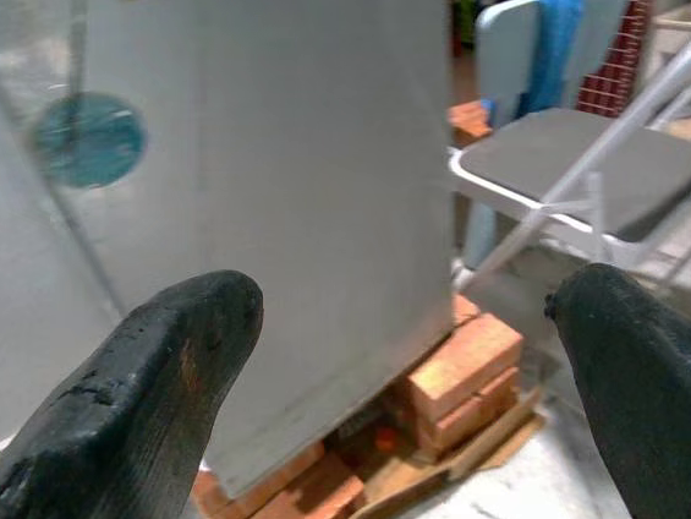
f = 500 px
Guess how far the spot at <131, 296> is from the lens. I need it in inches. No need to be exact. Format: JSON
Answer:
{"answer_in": 18}
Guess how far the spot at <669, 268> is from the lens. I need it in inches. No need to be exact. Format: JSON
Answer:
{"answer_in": 47}
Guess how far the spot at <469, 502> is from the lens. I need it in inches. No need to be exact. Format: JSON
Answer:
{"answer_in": 33}
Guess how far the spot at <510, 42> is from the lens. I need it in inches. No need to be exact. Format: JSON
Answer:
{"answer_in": 37}
